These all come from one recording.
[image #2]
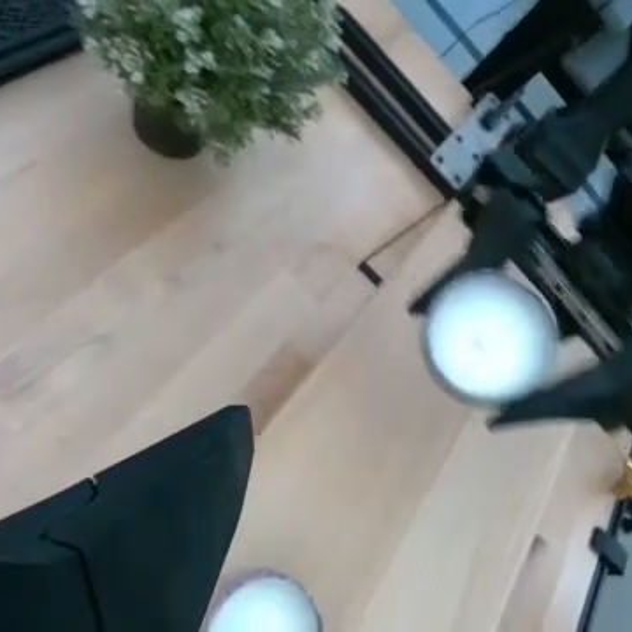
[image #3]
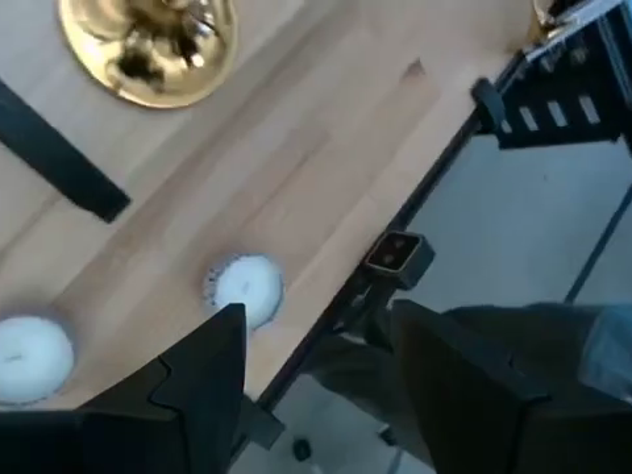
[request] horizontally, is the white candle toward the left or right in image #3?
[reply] left
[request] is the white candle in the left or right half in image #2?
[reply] right
